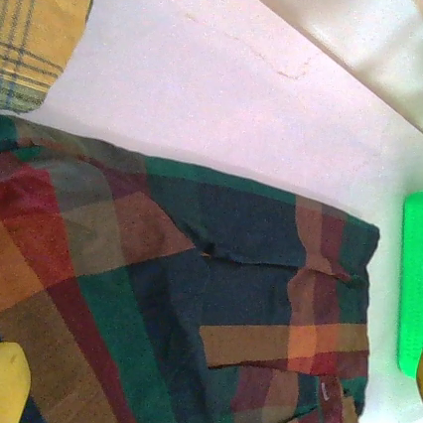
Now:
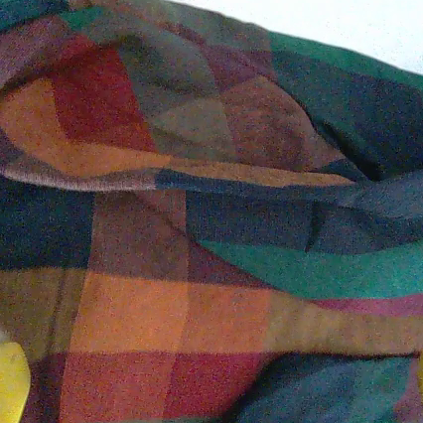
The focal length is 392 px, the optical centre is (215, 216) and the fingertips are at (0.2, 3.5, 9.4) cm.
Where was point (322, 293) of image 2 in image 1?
[183, 323]
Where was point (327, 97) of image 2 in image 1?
[182, 203]
